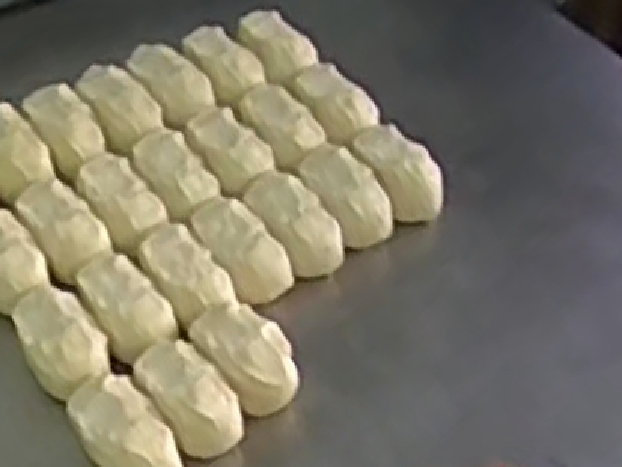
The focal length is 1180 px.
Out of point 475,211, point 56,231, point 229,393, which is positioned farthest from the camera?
point 475,211

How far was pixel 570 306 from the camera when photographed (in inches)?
28.83

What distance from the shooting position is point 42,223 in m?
0.716

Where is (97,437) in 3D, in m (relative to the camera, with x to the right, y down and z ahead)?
(-0.113, 0.107, 0.615)

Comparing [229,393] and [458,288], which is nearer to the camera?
[229,393]

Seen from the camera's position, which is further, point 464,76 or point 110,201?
point 464,76

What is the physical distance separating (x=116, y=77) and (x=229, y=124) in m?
0.087

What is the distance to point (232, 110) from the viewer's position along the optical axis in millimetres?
789

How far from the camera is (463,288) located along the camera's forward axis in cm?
74.9

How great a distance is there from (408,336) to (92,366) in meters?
0.193

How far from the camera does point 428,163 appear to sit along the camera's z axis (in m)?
0.768

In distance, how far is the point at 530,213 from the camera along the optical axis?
2.548 feet

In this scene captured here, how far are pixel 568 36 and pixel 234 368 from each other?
0.381 m

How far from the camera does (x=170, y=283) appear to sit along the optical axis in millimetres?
693

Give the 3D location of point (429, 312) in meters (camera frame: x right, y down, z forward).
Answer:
(0.074, 0.049, 0.735)

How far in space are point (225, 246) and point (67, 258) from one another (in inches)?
3.73

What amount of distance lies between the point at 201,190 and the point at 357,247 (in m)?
0.106

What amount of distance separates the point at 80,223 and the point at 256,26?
0.221m

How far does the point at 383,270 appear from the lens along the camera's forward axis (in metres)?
0.765

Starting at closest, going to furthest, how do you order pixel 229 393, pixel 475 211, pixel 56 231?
pixel 229 393
pixel 56 231
pixel 475 211

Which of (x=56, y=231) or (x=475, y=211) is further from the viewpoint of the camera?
(x=475, y=211)

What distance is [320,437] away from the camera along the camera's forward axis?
66.8 centimetres

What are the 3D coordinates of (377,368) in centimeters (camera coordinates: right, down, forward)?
(4.0, 8.0, 70.2)
